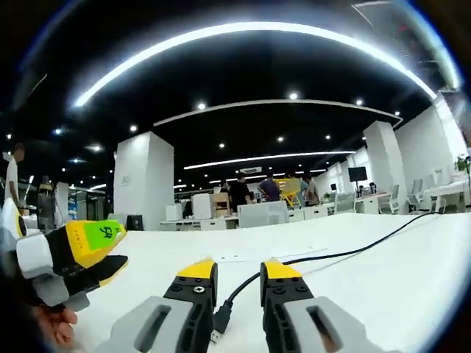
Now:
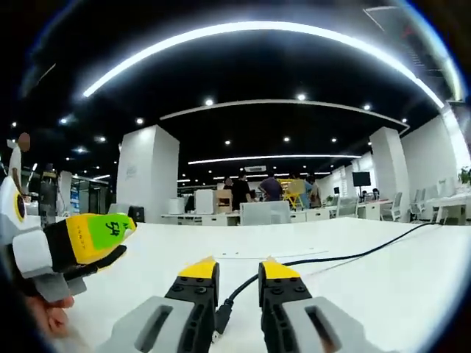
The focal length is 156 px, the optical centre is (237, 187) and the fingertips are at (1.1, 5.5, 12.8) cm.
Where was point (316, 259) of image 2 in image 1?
[314, 258]
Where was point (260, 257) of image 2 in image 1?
[261, 258]
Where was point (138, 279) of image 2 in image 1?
[136, 288]
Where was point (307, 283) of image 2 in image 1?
[308, 282]
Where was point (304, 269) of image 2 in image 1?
[304, 267]
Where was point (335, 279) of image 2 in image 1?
[334, 276]
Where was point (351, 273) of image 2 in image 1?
[350, 268]
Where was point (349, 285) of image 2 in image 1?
[349, 283]
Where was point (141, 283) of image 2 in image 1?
[142, 291]
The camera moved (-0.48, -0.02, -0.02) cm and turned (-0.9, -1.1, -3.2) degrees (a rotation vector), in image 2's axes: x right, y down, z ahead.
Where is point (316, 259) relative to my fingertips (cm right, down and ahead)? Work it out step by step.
Match in image 1: (314, 258)
Lens distortion: too large to triangulate
Estimated depth ≈ 23.5 cm
Right of the camera ≈ 14.4 cm
Down from the camera ≈ 13.2 cm
From the fingertips = (right, down, depth) − fingertips = (14.4, 13.2, 23.5) − (1.1, 5.5, 12.8) = (13.3, 7.7, 10.7) cm
Between the fingers? no
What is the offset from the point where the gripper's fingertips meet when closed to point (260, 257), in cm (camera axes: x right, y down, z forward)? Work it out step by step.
Match in image 1: (261, 258)
Lens distortion: small
Corrected for the turn = (261, 258) rotated by (0.9, 1.1, 3.2) degrees = (260, 257)
Parallax in x = 260 − 260 = 0 px, too small to triangulate
Estimated depth ≈ 35.6 cm
Right of the camera ≈ 5.8 cm
Down from the camera ≈ 17.4 cm
From the fingertips = (right, down, depth) − fingertips = (5.8, 17.4, 35.6) − (1.1, 5.5, 12.8) = (4.7, 11.9, 22.8) cm
Between the fingers? no
